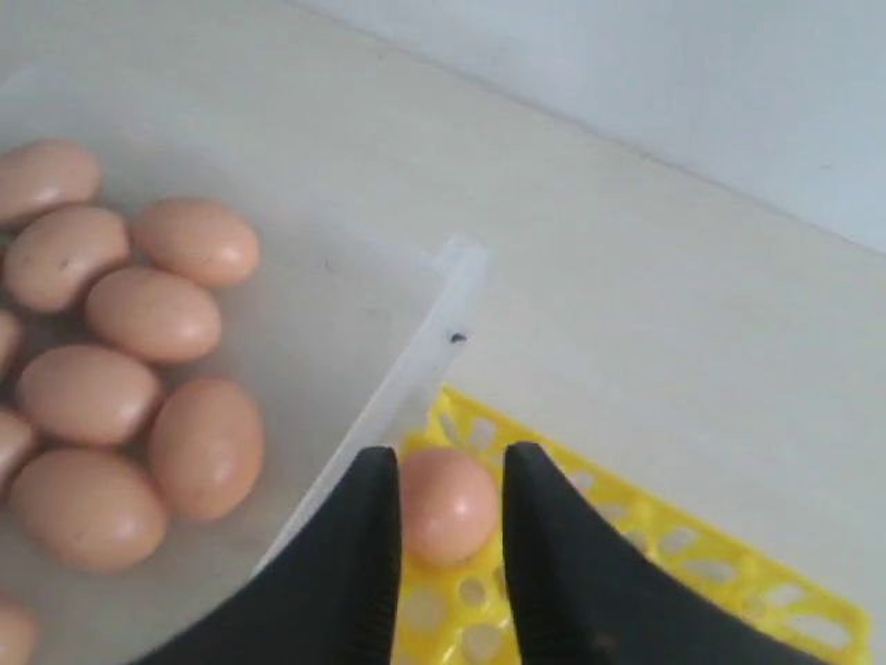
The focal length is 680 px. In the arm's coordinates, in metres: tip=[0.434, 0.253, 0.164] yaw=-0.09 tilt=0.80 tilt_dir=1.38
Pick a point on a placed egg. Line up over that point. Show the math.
Placed egg: pixel (446, 502)
Going straight down, the gripper lands at: (389, 573)
Error right in the image: about 0.015 m
Error up in the image: about 0.018 m
Image right, in the arm's axes = (cos(yaw), sin(yaw)) = (cos(-0.09), sin(-0.09)) = (0.996, -0.090)
Image up, in the arm's axes = (-sin(yaw), cos(yaw)) = (0.090, 0.996)
Move = error right * image right + error up * image up = 0.015 * (0.996, -0.090) + 0.018 * (0.090, 0.996) = (0.017, 0.017) m
Goal = tip + move = (0.434, 0.253) + (0.017, 0.017) = (0.451, 0.270) m
Length of the move = sqrt(0.017^2 + 0.017^2) = 0.024 m
Lined up to begin with (within 0.02 m)? 0.024 >= 0.02, so no
